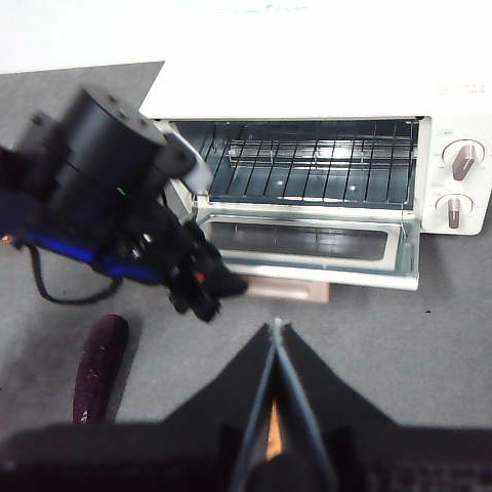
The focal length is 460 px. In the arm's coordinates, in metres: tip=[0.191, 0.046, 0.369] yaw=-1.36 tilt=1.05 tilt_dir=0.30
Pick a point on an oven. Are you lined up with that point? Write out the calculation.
Oven: at (354, 62)
Going straight down, the gripper lands: below the image
Error right in the image ~ 0.053 m
Error up in the image ~ 0.375 m
Image right, in the arm's axes = (cos(yaw), sin(yaw)) = (cos(-1.36), sin(-1.36)) = (0.209, -0.978)
Image up, in the arm's axes = (-sin(yaw), cos(yaw)) = (0.978, 0.209)
Move = error right * image right + error up * image up = 0.053 * (0.209, -0.978) + 0.375 * (0.978, 0.209) = (0.378, 0.027) m
New position = tip + move = (0.191, 0.046) + (0.378, 0.027) = (0.569, 0.073) m
Length of the move = sqrt(0.378**2 + 0.027**2) = 0.379 m
Lined up (within 0.02 m)? 0.379 >= 0.02, so no
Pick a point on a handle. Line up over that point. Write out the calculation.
Handle: at (287, 292)
Going straight down, the gripper lands: below the image
Error right in the image ~ -0.039 m
Error up in the image ~ 0.224 m
Image right, in the arm's axes = (cos(yaw), sin(yaw)) = (cos(-1.36), sin(-1.36)) = (0.209, -0.978)
Image up, in the arm's axes = (-sin(yaw), cos(yaw)) = (0.978, 0.209)
Move = error right * image right + error up * image up = -0.039 * (0.209, -0.978) + 0.224 * (0.978, 0.209) = (0.211, 0.085) m
New position = tip + move = (0.191, 0.046) + (0.211, 0.085) = (0.402, 0.131) m
Length of the move = sqrt(0.211**2 + 0.085**2) = 0.227 m
Lined up before the move (within 0.02 m)? 0.227 >= 0.02, so no
